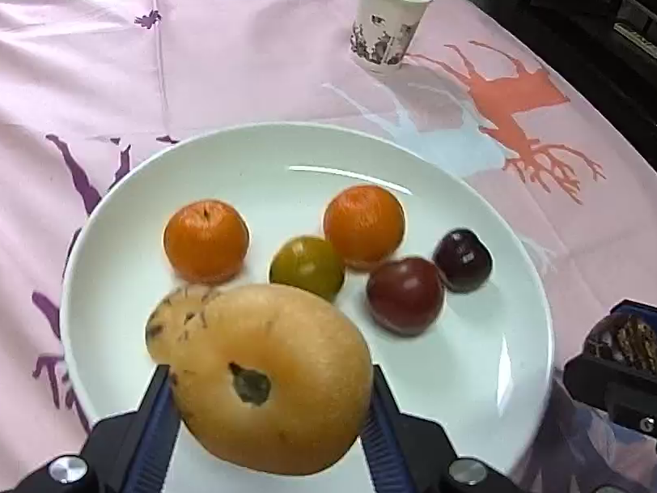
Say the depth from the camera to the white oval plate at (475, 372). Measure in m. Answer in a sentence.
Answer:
Seen from the camera, the white oval plate at (475, 372) lies at a depth of 0.245 metres.
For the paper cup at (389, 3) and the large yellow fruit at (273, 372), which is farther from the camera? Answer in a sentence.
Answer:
Given the paper cup at (389, 3) and the large yellow fruit at (273, 372), the farther one from the lens is the paper cup.
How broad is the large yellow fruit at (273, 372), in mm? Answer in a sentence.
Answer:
Width-wise, the large yellow fruit at (273, 372) comes in at 43 millimetres.
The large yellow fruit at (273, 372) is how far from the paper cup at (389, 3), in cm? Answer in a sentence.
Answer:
Measured in 3D, the distance from the paper cup at (389, 3) to the large yellow fruit at (273, 372) is 38.8 centimetres.
